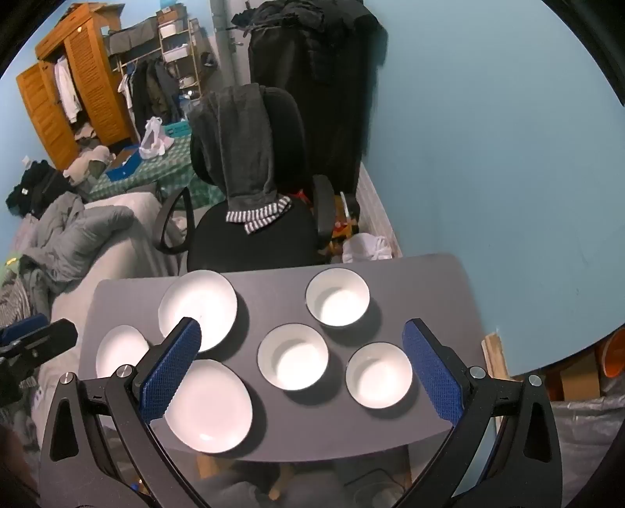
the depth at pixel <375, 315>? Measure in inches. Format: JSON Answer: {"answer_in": 17.5}
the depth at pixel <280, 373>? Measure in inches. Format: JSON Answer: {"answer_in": 15.1}
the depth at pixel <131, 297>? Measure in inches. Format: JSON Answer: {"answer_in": 18.9}
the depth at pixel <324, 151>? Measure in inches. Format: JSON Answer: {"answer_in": 43.5}
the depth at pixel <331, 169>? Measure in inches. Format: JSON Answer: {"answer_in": 47.6}
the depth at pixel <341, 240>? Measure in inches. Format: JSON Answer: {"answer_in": 42.6}
